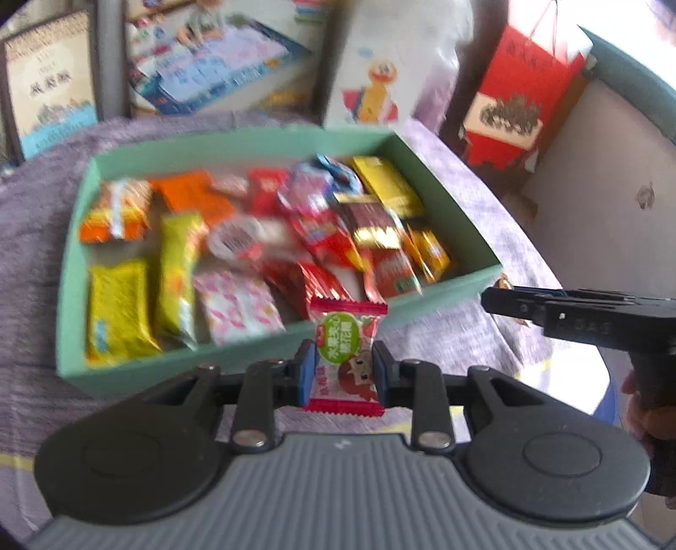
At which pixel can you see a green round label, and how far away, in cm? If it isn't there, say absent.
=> column 345, row 354, 14.7 cm
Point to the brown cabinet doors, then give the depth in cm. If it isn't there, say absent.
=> absent
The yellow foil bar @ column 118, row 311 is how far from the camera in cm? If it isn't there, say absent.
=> 19.5
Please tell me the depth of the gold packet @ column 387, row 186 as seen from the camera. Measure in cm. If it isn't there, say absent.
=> 36.0
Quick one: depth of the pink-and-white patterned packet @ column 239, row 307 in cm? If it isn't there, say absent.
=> 23.6
